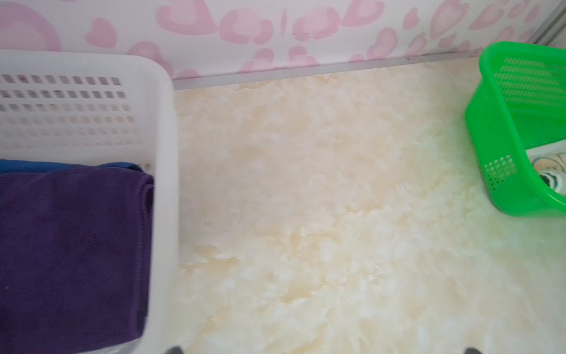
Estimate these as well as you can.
Depth to point 150,78, please.

approximately 30.1 cm

Depth to point 304,284, please.

approximately 31.2 cm

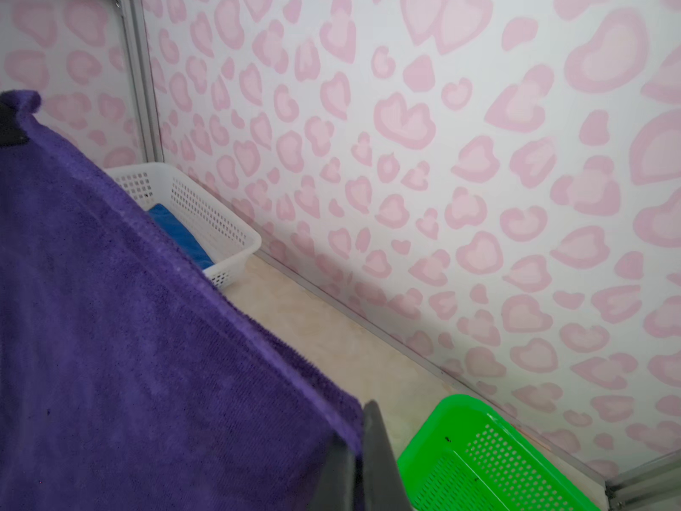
Depth to point 603,134, please.

approximately 31.9 cm

Depth to point 600,377, please.

approximately 42.7 cm

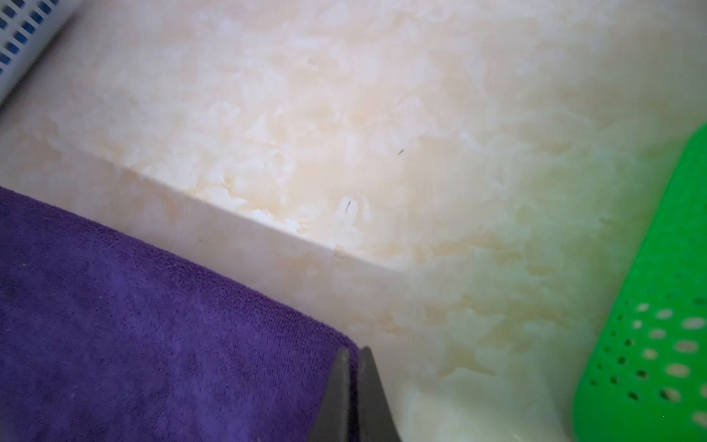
Depth to point 399,411, please.

approximately 12.7 cm

Depth to point 229,355, please.

approximately 13.4 cm

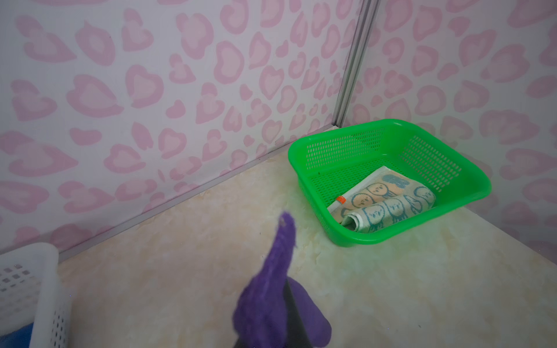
Depth to point 189,140, please.

approximately 43.0 cm

Depth to point 163,70, please.

approximately 33.1 cm

